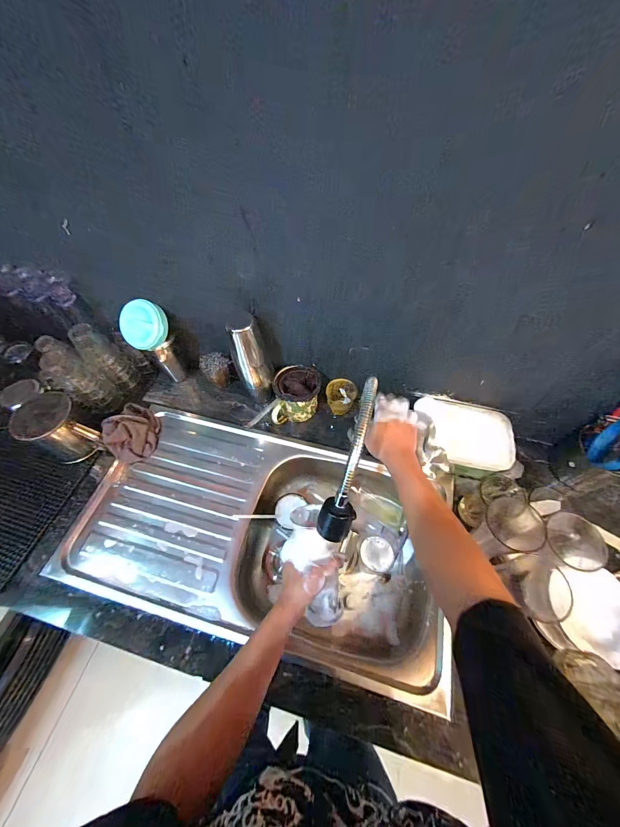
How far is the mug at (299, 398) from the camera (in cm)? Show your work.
Edges: (296, 365), (296, 423)
Physical size ≈ 13.8 cm
Size in the image = 423 − 365 = 58 px
Focal length ≈ 300 px
Depth = focal length × physical size ÷ size in the image = 300 × 13.8 ÷ 58 = 71.4 cm
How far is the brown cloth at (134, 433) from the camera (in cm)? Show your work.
Edges: (130, 403), (130, 464)
Physical size ≈ 14.0 cm
Size in the image = 464 − 403 = 61 px
Depth = focal length × physical size ÷ size in the image = 300 × 14.0 ÷ 61 = 68.9 cm
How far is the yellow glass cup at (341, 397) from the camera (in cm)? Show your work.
Edges: (341, 378), (341, 416)
Physical size ≈ 9.1 cm
Size in the image = 416 − 378 = 38 px
Depth = focal length × physical size ÷ size in the image = 300 × 9.1 ÷ 38 = 71.8 cm
